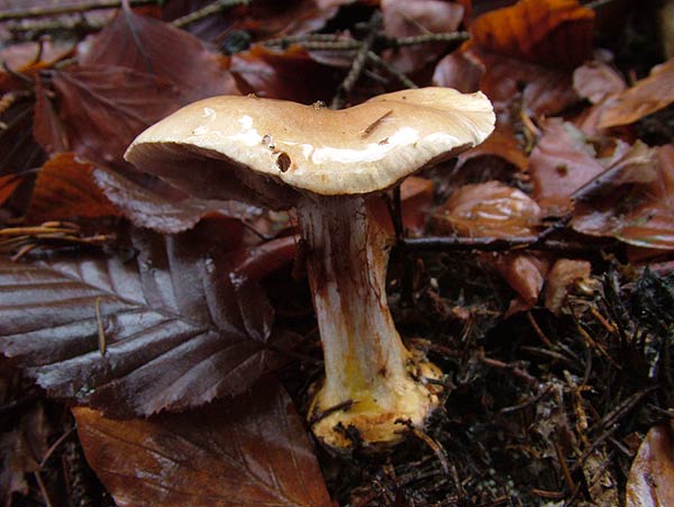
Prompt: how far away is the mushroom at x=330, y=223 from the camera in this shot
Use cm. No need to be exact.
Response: ~17 cm

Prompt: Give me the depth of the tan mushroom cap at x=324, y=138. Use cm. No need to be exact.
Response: ~14 cm

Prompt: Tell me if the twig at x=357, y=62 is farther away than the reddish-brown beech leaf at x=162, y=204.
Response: yes

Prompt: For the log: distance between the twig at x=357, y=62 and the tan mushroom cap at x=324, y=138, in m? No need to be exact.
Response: ~0.11 m

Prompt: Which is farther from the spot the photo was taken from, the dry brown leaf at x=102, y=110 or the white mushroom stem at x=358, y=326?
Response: the dry brown leaf

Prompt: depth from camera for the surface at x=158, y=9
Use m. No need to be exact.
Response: ~0.29 m

